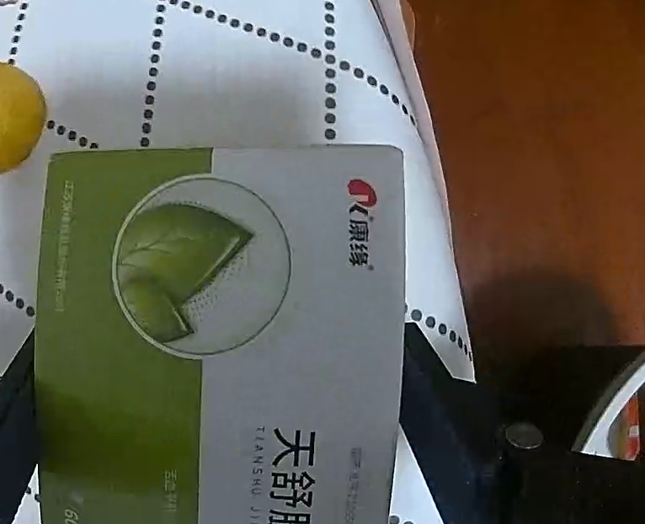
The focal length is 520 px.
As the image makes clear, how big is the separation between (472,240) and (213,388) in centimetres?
53.1

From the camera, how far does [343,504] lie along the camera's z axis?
8.5 centimetres

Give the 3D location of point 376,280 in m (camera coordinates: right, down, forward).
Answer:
(0.009, 0.003, 0.087)

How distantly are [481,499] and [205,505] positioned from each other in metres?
0.046

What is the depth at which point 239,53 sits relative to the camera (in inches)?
5.83

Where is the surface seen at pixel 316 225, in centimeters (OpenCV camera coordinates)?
(-0.1, -0.6, 8.7)

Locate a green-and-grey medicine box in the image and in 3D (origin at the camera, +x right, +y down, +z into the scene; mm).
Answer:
[222, 364], at (-16, 17, 85)

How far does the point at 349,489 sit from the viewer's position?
0.279 ft

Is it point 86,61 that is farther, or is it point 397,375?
point 86,61

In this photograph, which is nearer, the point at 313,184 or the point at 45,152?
the point at 313,184

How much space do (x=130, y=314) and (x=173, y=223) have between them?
1.8cm

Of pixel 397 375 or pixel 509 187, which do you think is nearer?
pixel 397 375

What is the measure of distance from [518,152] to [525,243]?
107mm

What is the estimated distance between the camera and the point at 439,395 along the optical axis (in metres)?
0.088

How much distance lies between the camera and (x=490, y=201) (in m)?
0.582

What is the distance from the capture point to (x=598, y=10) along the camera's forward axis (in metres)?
0.597

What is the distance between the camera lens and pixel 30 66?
0.148 meters

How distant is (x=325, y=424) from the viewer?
0.086m
